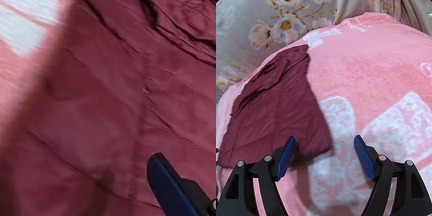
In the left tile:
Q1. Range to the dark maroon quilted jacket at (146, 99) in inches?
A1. about 7.4 inches

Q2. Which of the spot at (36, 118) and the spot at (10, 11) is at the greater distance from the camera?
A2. the spot at (10, 11)

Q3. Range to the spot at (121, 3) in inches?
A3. about 8.9 inches

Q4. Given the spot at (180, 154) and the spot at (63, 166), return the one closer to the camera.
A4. the spot at (63, 166)

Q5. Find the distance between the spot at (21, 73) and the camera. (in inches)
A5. about 5.6 inches

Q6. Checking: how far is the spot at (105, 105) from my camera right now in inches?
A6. about 6.2 inches

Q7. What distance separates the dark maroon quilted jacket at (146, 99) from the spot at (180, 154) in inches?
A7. about 2.0 inches

